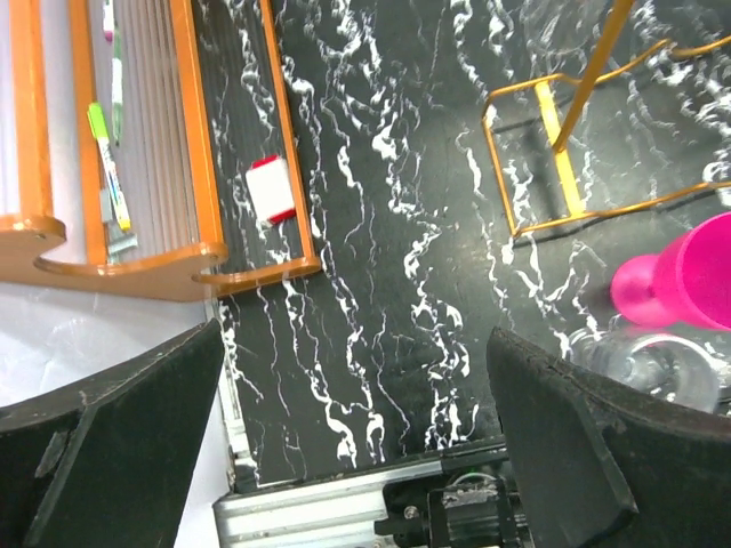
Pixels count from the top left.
### Turning the camera which way, right or left, would succeed in moving the rack at (166, 159) toward the centre of the frame?
left

### With col = int(2 * x / width), which index would the bright pink plastic goblet at (681, 284) get, column 1 or column 0?
column 1

### In the camera view, is neither 'the gripper is left of the bright pink plastic goblet at (681, 284)' nor 'the bright pink plastic goblet at (681, 284) is right of the gripper' false?
yes

### Suppose the picture is shown in a mirror. Does the rack at (166, 159) then appear on the right?
yes

